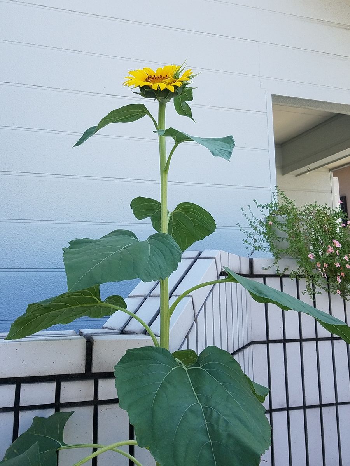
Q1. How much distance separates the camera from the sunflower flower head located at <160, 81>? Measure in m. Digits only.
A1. 1.51

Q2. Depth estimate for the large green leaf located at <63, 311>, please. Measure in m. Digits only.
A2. 1.49

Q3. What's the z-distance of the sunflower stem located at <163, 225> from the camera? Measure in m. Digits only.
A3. 1.52

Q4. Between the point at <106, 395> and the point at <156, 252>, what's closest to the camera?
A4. point at <156, 252>

